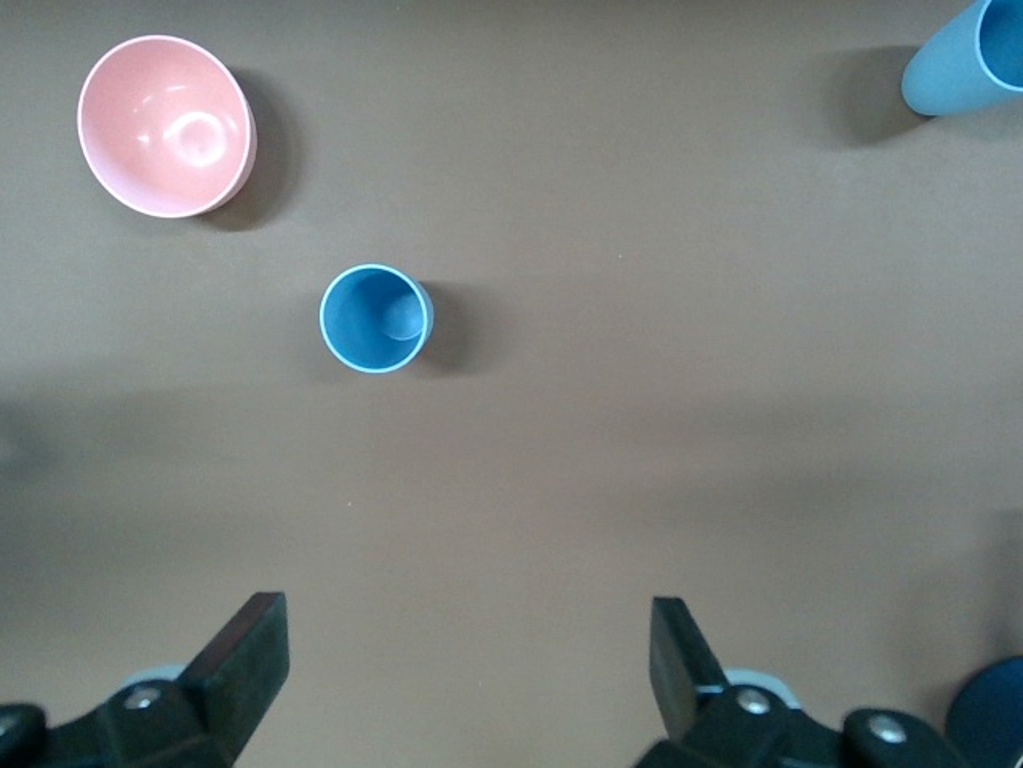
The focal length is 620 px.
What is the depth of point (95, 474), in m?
0.581
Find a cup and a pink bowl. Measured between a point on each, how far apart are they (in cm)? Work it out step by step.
Cup: at (374, 311), depth ≈ 54.4 cm
Pink bowl: at (165, 119), depth ≈ 51.3 cm
Gap across the image ≈ 23.2 cm
Depth gap = 54.4 − 51.3 = 3.1 cm
Distance = √(gap across the image² + depth gap²) = √(23.2² + 3.1²) = 23.4 cm
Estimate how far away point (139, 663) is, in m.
0.613
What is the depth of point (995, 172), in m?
0.528
